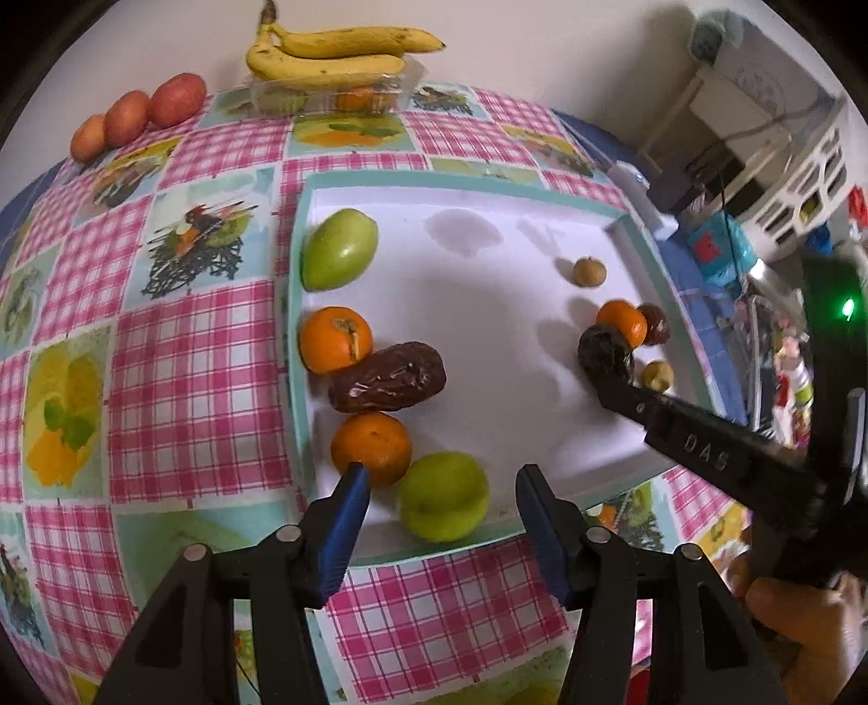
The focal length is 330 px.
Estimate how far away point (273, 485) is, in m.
0.143
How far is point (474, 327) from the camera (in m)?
0.198
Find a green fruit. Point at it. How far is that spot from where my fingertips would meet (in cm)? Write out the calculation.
Where the fingertips would meet: at (438, 468), depth ≈ 13.1 cm
Green fruit: at (444, 498), depth ≈ 12.9 cm
Ahead = object depth - fingertip depth = 12.9 - 13.1 = -0.2 cm
Right of the fingertips ≈ 0.2 cm
Down from the fingertips ≈ 1.2 cm
Total distance = sqrt(ahead^2 + right^2 + down^2) = sqrt((-0.2)^2 + 0.2^2 + 1.2^2) = 1.2 cm
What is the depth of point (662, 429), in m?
0.104
